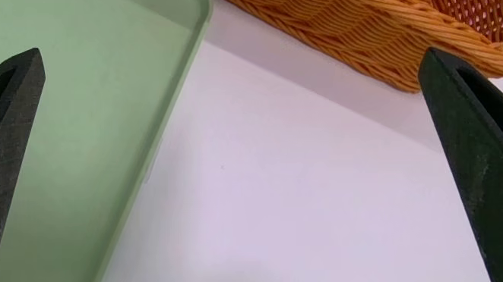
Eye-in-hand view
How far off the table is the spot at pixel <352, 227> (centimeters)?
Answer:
It's 0.0 centimeters up.
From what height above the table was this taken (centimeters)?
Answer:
It's 24.4 centimeters up.
